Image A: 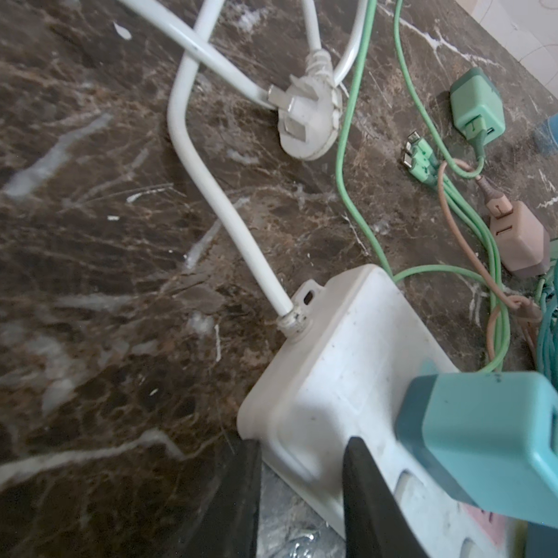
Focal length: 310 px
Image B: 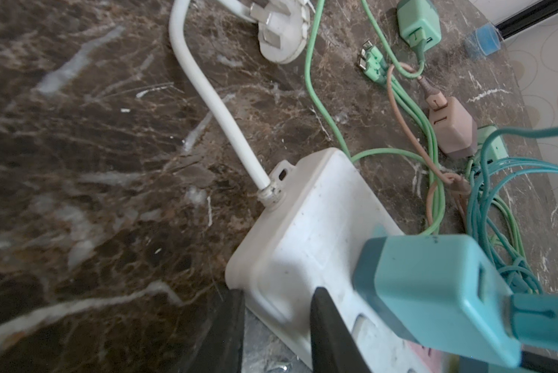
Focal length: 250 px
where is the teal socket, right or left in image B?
Right

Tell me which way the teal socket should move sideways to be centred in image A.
Left

